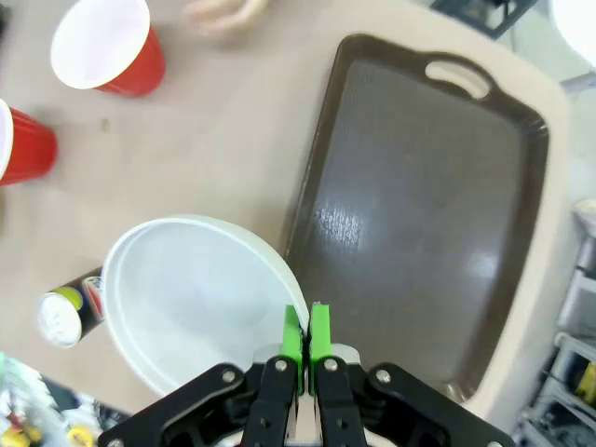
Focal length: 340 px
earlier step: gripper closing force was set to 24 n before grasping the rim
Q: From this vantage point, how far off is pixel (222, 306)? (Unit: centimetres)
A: 17.4
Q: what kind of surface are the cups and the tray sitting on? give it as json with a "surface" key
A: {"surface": "beige tabletop"}
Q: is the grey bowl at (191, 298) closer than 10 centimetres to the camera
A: Nope.
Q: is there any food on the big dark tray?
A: no, the tray is empty.
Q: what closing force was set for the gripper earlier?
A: 24 n
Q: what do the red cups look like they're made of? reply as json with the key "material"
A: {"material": "plastic"}
